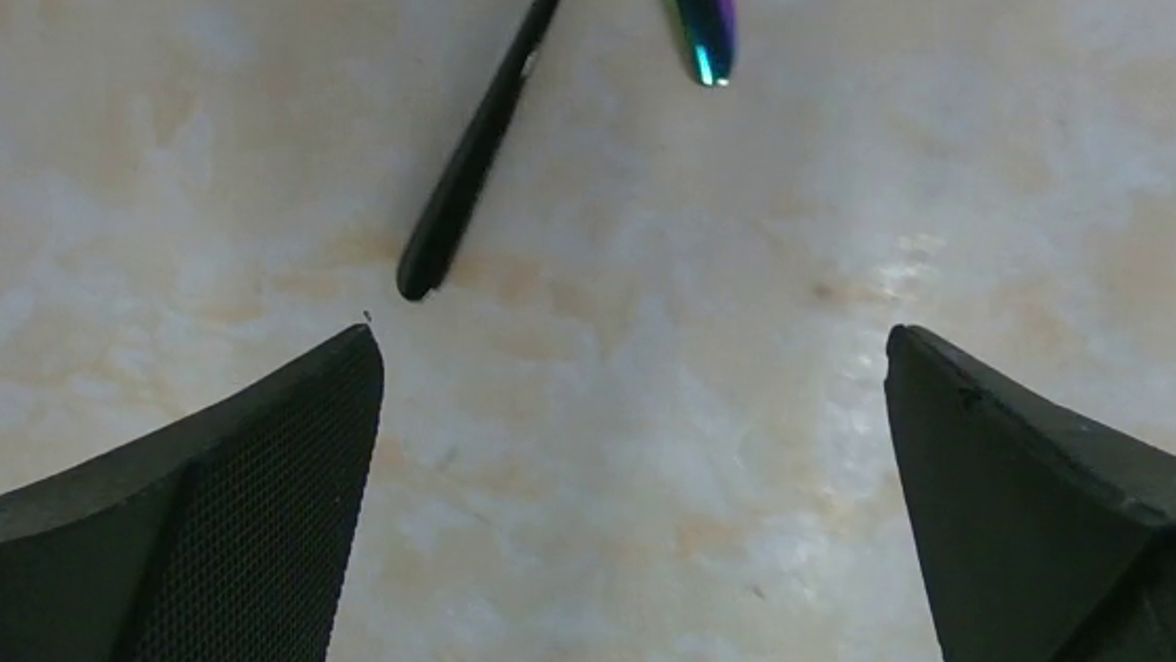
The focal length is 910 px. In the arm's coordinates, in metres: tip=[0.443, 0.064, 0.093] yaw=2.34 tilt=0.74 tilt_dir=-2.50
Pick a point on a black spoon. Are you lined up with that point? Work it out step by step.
Black spoon: pixel (431, 249)
Where the gripper would land, going straight down: (598, 276)
Gap right in the image: about -0.038 m
Gap up in the image: about 0.008 m
Image right, in the arm's axes = (cos(yaw), sin(yaw)) = (cos(2.34), sin(2.34)) = (-0.696, 0.718)
Image up, in the arm's axes = (-sin(yaw), cos(yaw)) = (-0.718, -0.696)
Move = gap right * image right + gap up * image up = -0.038 * (-0.696, 0.718) + 0.008 * (-0.718, -0.696) = (0.021, -0.033) m
Target = tip + move = (0.443, 0.064) + (0.021, -0.033) = (0.464, 0.031) m
Length of the move = sqrt(0.021^2 + (-0.033)^2) = 0.039 m
Lined up (within 0.02 m)? 0.039 >= 0.02, so no
